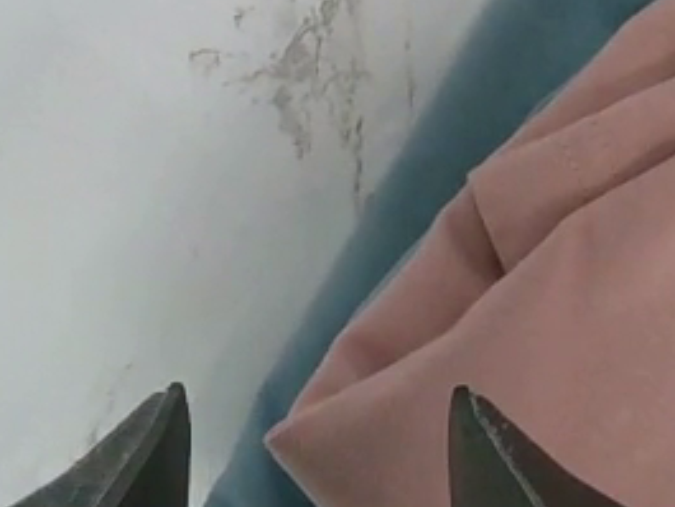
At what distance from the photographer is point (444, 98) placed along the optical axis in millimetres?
229

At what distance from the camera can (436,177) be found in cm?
22.3

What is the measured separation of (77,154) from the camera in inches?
7.77

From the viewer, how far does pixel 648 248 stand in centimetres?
17.9

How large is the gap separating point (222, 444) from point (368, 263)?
52 mm

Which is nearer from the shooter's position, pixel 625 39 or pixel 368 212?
pixel 625 39

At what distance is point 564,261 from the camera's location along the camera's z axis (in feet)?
0.585

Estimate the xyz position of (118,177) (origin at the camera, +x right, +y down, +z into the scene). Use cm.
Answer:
(-4.4, -1.5, 20.2)

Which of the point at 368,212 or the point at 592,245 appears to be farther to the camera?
the point at 368,212

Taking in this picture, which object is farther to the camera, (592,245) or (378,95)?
(378,95)

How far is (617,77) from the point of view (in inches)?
7.48

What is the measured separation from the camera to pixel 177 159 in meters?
0.207

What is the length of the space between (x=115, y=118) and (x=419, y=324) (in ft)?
0.240

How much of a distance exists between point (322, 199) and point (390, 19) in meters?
0.043

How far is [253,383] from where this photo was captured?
0.224m

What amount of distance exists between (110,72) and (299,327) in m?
0.070

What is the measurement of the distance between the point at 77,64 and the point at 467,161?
8.6cm

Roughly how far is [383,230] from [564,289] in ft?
0.184

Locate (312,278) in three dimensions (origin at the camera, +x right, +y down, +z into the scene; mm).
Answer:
(-6, 6, 226)

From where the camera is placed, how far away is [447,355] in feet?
0.565

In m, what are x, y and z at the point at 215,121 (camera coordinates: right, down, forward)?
(-0.025, -0.028, 0.209)
